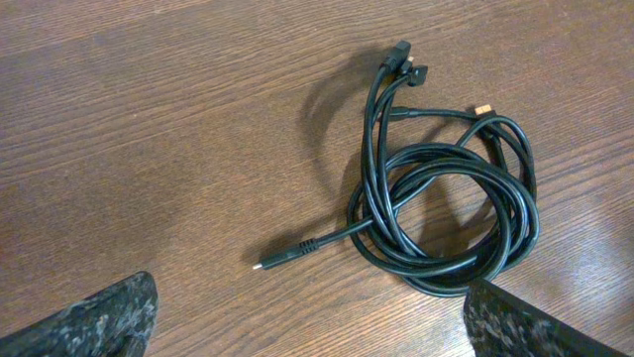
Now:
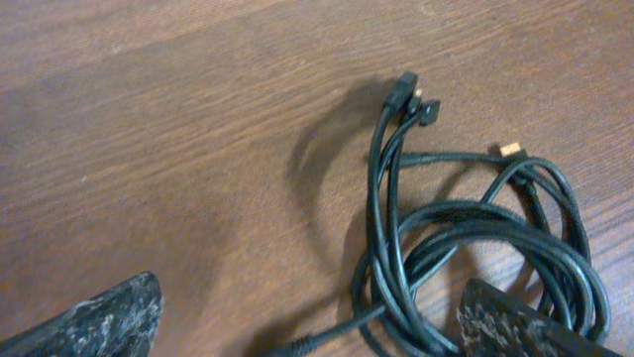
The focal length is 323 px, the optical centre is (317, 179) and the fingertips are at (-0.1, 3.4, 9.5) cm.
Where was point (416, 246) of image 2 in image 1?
[400, 177]
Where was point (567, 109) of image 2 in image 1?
[535, 80]
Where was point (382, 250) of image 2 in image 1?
[372, 174]
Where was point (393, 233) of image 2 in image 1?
[381, 164]
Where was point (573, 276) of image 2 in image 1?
[515, 200]
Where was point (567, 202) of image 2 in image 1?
[524, 154]
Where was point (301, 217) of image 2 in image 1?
[309, 154]
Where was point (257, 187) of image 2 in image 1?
[274, 129]
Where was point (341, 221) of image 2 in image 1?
[341, 159]
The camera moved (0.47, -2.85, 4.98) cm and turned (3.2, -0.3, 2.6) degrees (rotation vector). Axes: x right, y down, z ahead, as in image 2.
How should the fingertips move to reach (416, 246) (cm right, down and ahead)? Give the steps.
Same point in image 1: (400, 177)
Lens distortion: small
Corrected for the turn = (400, 177) rotated by (-3.2, 0.3, -2.6) degrees = (402, 191)
Disparity in y = 191 − 246 = -55 px
Pixels from centre = 191 − 179 = 12 px
Depth = (focal length × move down − pixels from centre × move ahead) / disparity = (323 × (-2.85) − 12 × 4.98) / (-55) = (-920.55 − 59.76) / (-55) = -980.31 / (-55) = 17.8 cm
Right of the camera = (x − centre x) × depth / focal length = (416 − 317) × 17.8 / 323 = 5.5 cm
Down from the camera = (y − centre y) × depth / focal length = (246 − 179) × 17.8 / 323 = 3.7 cm
Offset = (right, down, depth) − fingertips = (5.5, 3.7, 17.8) − (-0.1, 3.4, 9.5) = (5.6, 0.3, 8.3) cm
Would the fingertips close on that exact spot? no
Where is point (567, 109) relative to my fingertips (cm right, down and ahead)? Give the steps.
Same point in image 1: (535, 80)
Lens distortion: small
Corrected for the turn = (535, 80) rotated by (-3.2, 0.3, -2.6) degrees = (530, 89)
Disparity in x = 530 − 567 = -37 px
Pixels from centre = 530 − 317 = 213 px
Depth = (focal length × move right − pixels from centre × move ahead) / disparity = (323 × 0.47 − 213 × 4.98) / (-37) = (151.81 − 1060.74) / (-37) = -908.93 / (-37) = 24.6 cm
Right of the camera ≈ 19.3 cm
Down from the camera ≈ -5.3 cm
Offset = (right, down, depth) − fingertips = (19.3, -5.3, 24.6) − (-0.1, 3.4, 9.5) = (19.4, -8.7, 15.1) cm
Would the fingertips close on that exact spot? no
